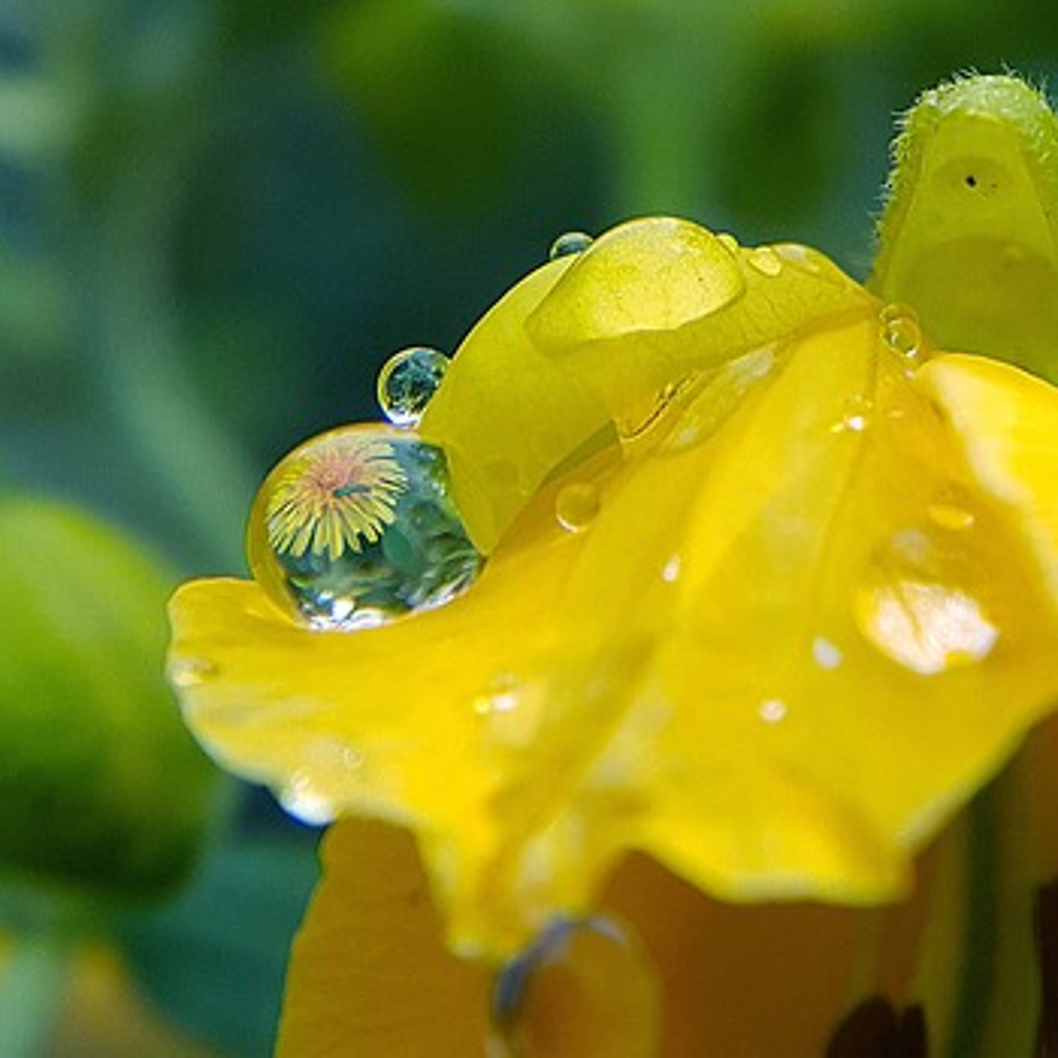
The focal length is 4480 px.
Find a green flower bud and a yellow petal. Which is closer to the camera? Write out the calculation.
Green flower bud: pixel (22, 693), depth ≈ 10.7 cm
Yellow petal: pixel (669, 663), depth ≈ 7.8 cm
Depths: 7.8 < 10.7
Closer to the camera: yellow petal
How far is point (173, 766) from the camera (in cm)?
10.6
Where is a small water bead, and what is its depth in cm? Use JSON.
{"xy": [358, 530], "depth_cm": 8.5}
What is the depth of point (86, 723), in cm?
10.6
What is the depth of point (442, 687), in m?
0.08
